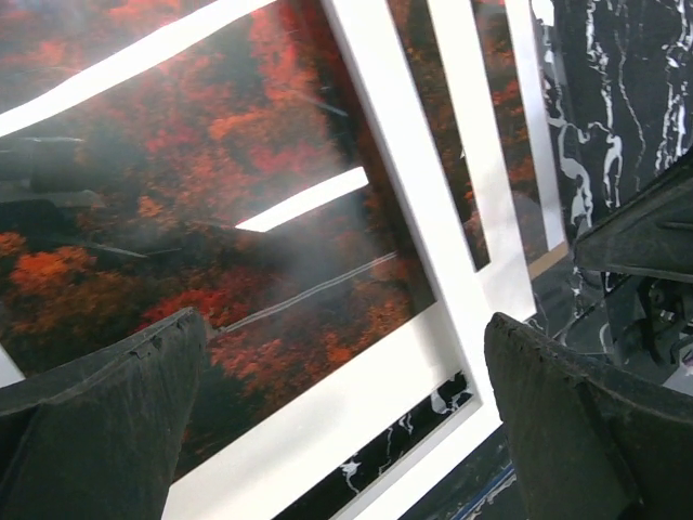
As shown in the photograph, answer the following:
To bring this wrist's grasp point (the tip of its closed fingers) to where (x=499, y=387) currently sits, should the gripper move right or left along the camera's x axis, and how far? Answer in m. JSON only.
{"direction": "right", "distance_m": 0.045}

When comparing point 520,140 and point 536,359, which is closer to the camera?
point 536,359

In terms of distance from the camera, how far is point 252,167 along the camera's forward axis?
189 millimetres

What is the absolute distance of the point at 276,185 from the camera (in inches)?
7.72

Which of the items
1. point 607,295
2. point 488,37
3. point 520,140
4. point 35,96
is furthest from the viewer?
point 607,295

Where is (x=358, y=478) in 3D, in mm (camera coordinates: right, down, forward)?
(7, 117, 250)

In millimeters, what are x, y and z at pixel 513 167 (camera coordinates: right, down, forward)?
(95, -53, 265)

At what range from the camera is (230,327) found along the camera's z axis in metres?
0.197

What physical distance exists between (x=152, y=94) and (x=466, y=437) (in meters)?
0.242

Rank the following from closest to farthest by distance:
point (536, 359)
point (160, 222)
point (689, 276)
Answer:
point (536, 359) < point (160, 222) < point (689, 276)

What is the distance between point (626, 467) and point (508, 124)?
0.717 feet

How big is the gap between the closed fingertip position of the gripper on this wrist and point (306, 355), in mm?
76

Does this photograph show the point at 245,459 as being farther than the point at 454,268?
No

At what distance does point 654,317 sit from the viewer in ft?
1.231

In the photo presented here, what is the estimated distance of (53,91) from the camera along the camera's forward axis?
152 mm

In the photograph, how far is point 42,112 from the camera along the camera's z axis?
15.1 cm

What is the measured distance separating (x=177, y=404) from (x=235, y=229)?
8.3 centimetres

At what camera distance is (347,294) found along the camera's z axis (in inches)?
8.79

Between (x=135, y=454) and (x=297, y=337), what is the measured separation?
4.56 inches

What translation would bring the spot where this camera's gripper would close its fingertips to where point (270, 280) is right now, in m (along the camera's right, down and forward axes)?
(-0.032, -0.011, 0.053)

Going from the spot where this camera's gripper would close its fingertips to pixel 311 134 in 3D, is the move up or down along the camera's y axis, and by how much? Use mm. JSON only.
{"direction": "up", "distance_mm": 72}

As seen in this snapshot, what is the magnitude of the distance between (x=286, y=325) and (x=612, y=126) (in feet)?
0.845

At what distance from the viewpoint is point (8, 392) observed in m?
0.082

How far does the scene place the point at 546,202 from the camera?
0.935 feet

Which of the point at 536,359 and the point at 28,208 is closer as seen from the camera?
the point at 536,359

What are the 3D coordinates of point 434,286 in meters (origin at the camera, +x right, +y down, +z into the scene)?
(0.047, 0.014, 0.247)

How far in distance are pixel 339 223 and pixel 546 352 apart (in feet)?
0.413
